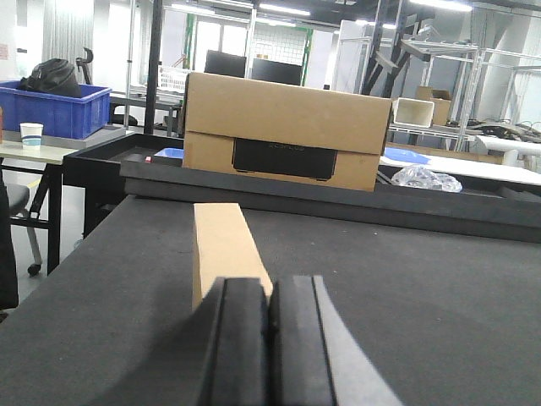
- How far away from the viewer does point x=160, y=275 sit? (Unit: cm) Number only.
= 63.3
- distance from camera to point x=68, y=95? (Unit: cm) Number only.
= 162.4
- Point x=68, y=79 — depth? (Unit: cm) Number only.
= 162.9
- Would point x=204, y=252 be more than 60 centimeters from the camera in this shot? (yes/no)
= no
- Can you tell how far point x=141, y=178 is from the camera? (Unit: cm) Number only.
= 96.5
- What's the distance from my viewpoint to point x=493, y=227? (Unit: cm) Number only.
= 103.3
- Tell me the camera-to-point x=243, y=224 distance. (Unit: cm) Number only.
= 45.1
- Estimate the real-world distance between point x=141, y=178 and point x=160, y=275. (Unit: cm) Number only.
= 38.5
